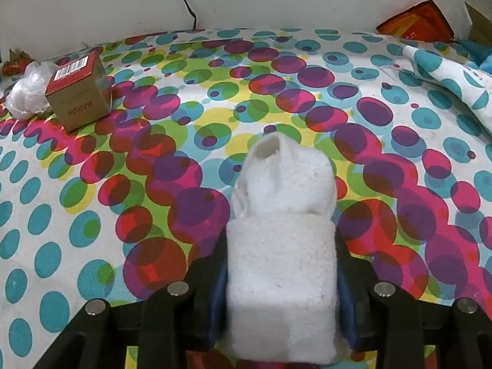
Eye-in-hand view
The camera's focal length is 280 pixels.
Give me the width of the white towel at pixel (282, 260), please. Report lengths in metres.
I'd put it at 0.036m.
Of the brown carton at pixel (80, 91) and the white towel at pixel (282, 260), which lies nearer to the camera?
Going with the white towel.
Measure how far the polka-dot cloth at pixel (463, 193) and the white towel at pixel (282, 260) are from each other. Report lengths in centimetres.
12.9cm or so.
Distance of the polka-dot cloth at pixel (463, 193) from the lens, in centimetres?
Roughly 14.6cm.
